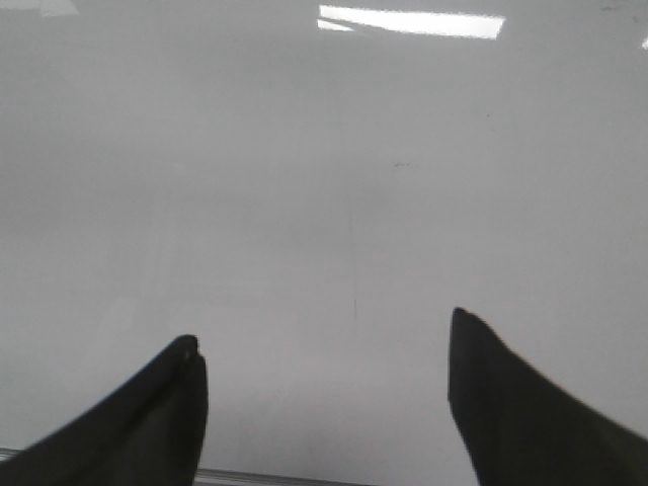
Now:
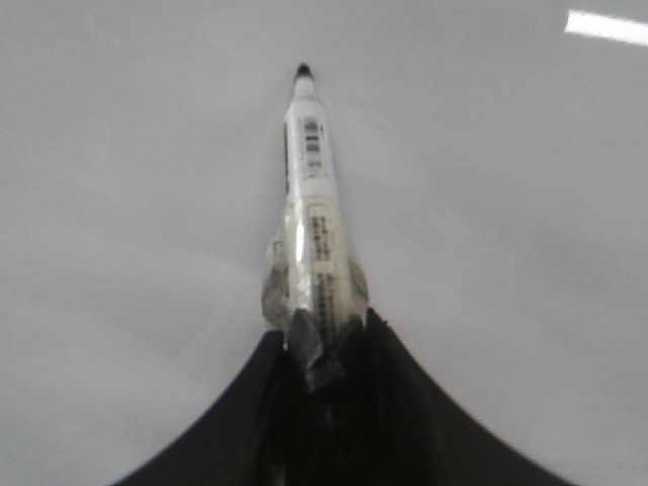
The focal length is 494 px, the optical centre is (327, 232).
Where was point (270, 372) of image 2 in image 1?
on the gripper
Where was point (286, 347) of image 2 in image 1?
on the gripper
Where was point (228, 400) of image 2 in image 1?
on the gripper
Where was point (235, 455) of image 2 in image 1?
on the gripper
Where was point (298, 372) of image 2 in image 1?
on the gripper
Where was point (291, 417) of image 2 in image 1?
on the gripper
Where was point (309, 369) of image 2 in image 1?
moved
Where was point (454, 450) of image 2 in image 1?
on the gripper
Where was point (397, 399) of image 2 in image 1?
on the gripper
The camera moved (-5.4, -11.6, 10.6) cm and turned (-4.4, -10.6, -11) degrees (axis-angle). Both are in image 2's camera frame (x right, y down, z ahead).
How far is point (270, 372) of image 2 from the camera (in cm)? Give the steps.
In image 1: it moves with the camera, so can't triangulate
Estimated depth ≈ 9.2 cm
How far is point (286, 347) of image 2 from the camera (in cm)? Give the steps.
In image 1: it moves with the camera, so can't triangulate
Estimated depth ≈ 10.4 cm
